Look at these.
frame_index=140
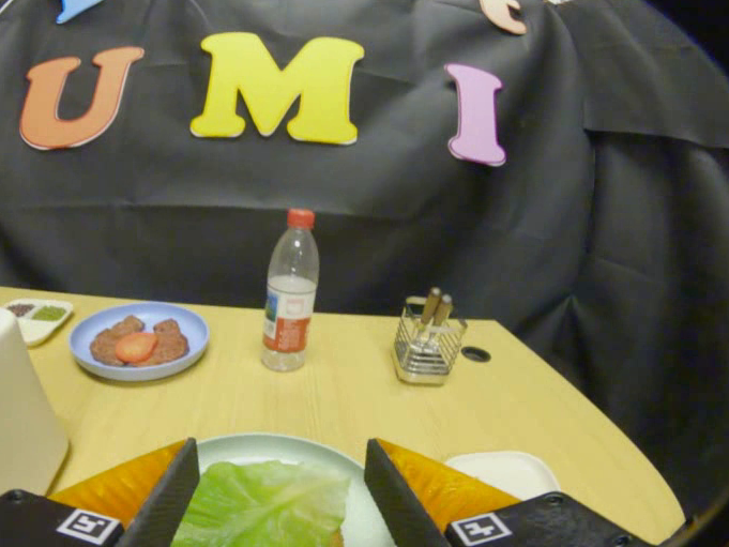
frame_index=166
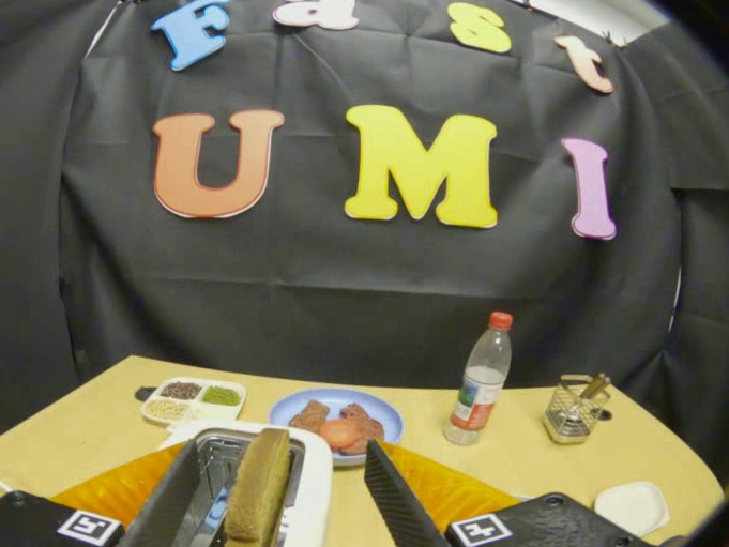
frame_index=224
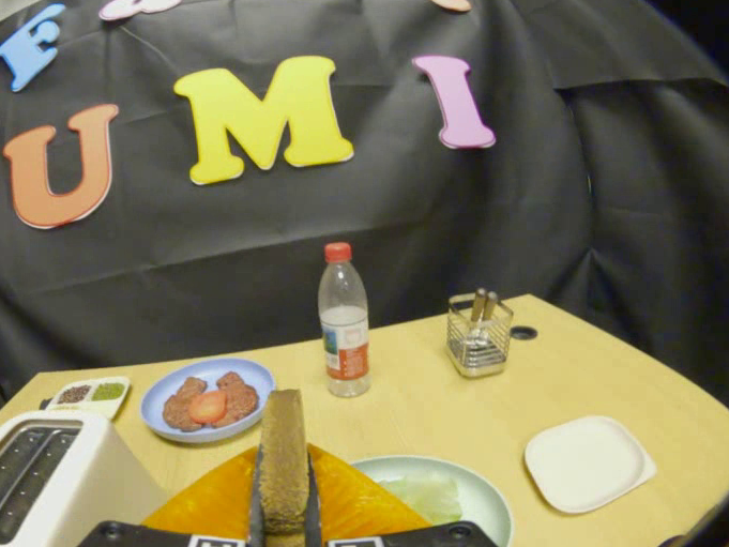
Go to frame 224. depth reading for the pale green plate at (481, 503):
0.232 m
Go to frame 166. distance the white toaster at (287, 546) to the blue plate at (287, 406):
0.427 m
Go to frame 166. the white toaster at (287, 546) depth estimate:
0.116 m
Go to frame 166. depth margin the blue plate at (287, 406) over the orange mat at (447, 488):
0.428 m
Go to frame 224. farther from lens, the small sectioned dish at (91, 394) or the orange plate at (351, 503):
The small sectioned dish
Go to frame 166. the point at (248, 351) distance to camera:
0.760 m
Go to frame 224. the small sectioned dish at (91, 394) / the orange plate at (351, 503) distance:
0.595 m
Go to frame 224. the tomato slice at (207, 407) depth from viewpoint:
0.403 m
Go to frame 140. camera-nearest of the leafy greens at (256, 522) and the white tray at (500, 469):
The leafy greens
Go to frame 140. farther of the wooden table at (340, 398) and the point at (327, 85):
The point at (327, 85)
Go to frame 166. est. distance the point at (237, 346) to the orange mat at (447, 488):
0.747 m
